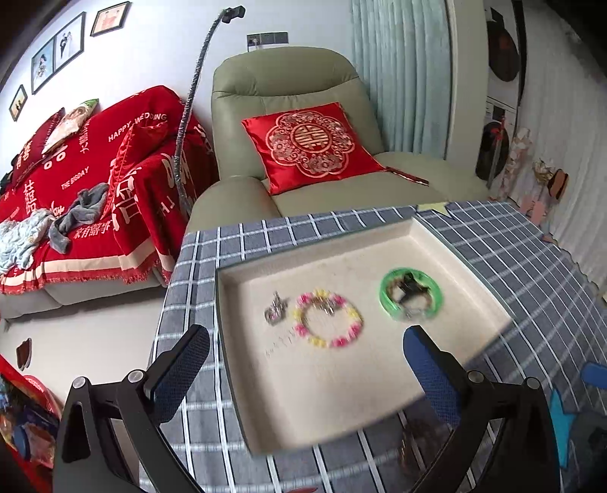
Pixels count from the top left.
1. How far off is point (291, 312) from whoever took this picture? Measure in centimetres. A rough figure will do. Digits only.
25
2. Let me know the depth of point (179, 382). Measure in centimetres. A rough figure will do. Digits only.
7
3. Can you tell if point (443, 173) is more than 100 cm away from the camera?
No
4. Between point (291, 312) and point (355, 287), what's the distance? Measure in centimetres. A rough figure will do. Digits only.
8
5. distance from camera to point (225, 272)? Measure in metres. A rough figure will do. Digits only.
0.27
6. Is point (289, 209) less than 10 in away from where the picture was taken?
No
